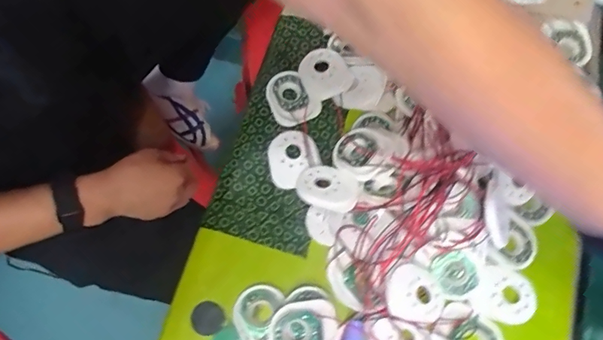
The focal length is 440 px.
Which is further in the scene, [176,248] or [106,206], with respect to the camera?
[176,248]

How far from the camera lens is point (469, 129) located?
0.26 metres

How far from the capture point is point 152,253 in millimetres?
643

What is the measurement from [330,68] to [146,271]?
0.40 metres

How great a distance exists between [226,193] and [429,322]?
21.3 centimetres

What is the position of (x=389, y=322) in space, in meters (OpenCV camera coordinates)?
(0.074, 0.128, 0.372)

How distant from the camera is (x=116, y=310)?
1149mm

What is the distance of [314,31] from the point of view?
0.48 meters

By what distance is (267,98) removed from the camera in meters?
0.45

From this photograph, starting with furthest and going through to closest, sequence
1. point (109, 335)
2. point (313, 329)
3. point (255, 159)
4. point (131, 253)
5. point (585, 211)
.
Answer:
point (109, 335), point (131, 253), point (255, 159), point (313, 329), point (585, 211)

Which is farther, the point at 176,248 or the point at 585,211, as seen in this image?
the point at 176,248

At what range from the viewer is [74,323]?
1099 millimetres

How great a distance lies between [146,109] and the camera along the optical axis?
0.73m

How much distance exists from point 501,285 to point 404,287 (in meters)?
0.09

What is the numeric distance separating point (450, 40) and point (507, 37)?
26 millimetres

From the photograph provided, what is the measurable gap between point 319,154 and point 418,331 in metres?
0.18

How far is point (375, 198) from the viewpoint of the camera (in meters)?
0.38

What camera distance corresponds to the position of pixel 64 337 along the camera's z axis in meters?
1.08

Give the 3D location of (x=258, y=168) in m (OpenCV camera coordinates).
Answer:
(-0.042, -0.001, 0.431)

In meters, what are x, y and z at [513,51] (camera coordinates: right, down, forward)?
(0.104, -0.058, 0.216)

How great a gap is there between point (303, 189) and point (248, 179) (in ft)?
0.20

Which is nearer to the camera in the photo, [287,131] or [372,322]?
[372,322]

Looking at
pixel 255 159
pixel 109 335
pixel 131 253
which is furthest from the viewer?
pixel 109 335
